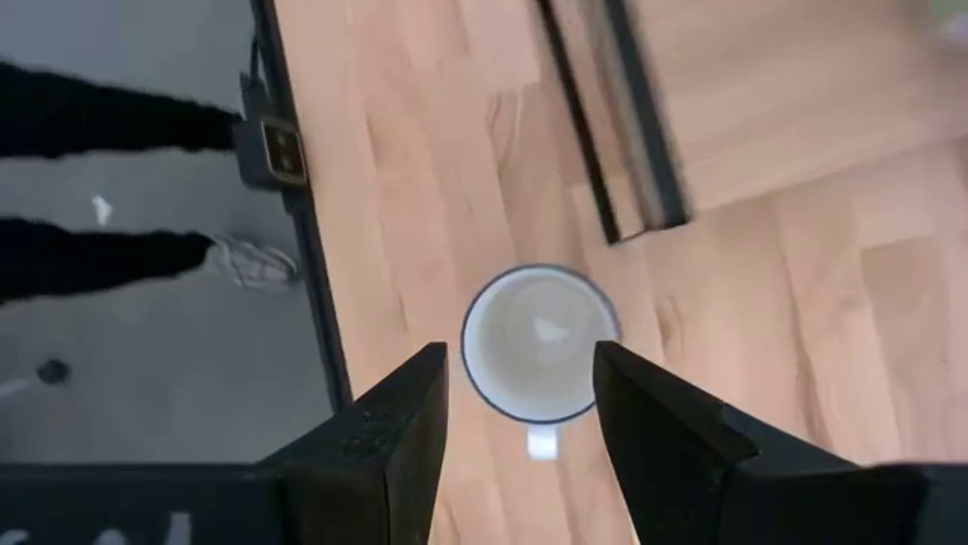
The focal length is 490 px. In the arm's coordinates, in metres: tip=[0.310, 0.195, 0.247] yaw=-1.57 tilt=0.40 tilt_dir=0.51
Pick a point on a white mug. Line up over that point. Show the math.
White mug: at (539, 318)
Spot straight below the gripper: (558, 305)
Error right in the picture ≈ -0.011 m
Error up in the picture ≈ -0.007 m
Picture right, in the arm's axes = (cos(yaw), sin(yaw)) = (cos(-1.57), sin(-1.57)) = (0.001, -1.000)
Picture up, in the arm's axes = (-sin(yaw), cos(yaw)) = (1.000, 0.001)
Move = error right × picture right + error up × picture up = -0.011 × (0.001, -1.000) + (-0.007) × (1.000, 0.001) = (-0.007, 0.011) m
Goal = tip + move = (0.310, 0.195) + (-0.007, 0.011) = (0.303, 0.206) m
Length of the move = √((-0.007)² + 0.011²) = 0.013 m
Already lined up (within 0.02 m)? 0.013 < 0.02, so yes
